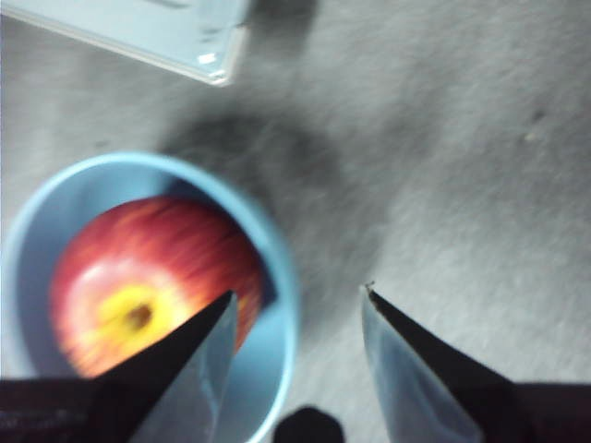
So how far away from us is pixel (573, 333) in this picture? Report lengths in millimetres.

~164mm.

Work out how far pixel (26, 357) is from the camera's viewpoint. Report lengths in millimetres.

~167mm.

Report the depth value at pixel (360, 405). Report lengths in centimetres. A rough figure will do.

~19cm.

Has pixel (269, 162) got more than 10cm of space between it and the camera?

Yes.

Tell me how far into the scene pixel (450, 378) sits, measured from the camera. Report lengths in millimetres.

~81mm.

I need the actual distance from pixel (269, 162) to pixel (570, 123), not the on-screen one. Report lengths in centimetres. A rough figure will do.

~12cm.

